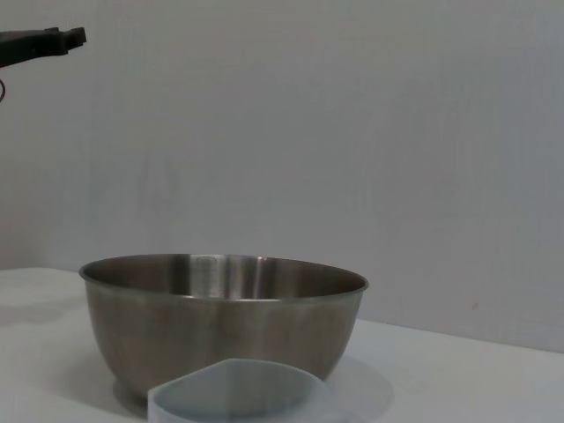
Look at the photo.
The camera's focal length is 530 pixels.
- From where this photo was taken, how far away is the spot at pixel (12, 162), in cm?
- 93.0 centimeters
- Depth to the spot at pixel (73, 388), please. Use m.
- 0.429 meters
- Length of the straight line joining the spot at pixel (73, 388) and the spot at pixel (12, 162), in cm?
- 62.9 centimeters
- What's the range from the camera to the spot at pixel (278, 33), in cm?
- 70.3 centimeters
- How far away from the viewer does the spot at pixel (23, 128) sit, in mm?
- 912 millimeters
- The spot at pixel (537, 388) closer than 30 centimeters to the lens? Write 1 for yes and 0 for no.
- 0
